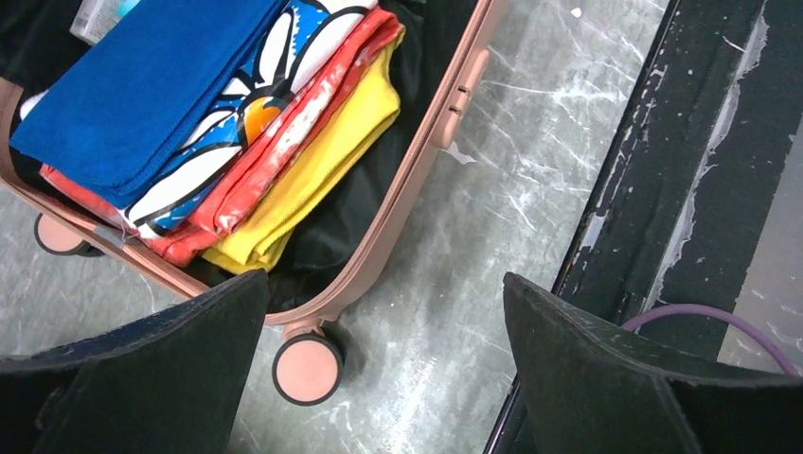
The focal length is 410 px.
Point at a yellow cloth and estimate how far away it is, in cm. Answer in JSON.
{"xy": [249, 250], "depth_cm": 32.1}
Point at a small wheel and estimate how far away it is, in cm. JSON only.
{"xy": [308, 361], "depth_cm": 31.6}
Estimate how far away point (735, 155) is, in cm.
32.5
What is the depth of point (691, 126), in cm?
33.9
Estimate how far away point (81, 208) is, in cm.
34.7
